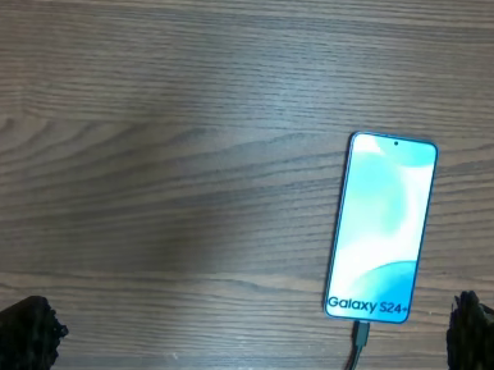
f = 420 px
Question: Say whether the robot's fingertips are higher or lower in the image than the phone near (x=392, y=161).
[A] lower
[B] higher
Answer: [A] lower

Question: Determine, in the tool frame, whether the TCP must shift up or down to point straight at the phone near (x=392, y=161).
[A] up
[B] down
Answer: [B] down

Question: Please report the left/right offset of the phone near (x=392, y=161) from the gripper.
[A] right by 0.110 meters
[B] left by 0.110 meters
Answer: [A] right by 0.110 meters

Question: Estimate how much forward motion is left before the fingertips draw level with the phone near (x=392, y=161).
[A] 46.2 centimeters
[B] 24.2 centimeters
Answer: [B] 24.2 centimeters

